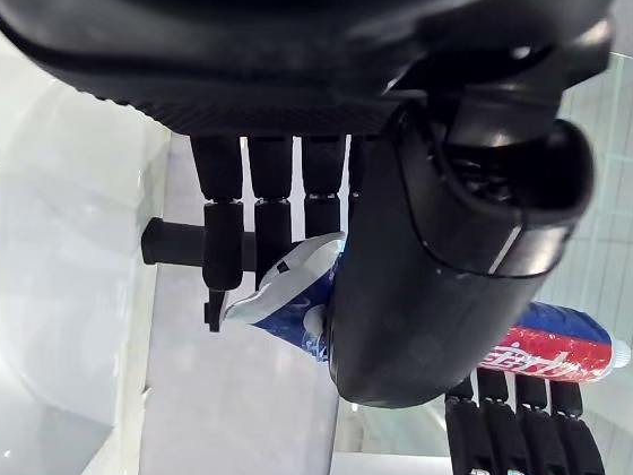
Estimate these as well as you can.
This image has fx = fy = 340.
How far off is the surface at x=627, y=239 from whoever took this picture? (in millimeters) approx. 615 mm
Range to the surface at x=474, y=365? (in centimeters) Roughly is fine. approx. 6 cm
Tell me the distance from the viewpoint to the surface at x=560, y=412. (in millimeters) approx. 189 mm
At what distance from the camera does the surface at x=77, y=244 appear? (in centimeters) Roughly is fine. approx. 40 cm
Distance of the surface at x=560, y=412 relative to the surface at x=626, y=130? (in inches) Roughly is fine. approx. 26 in
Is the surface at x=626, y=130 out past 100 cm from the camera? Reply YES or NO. NO
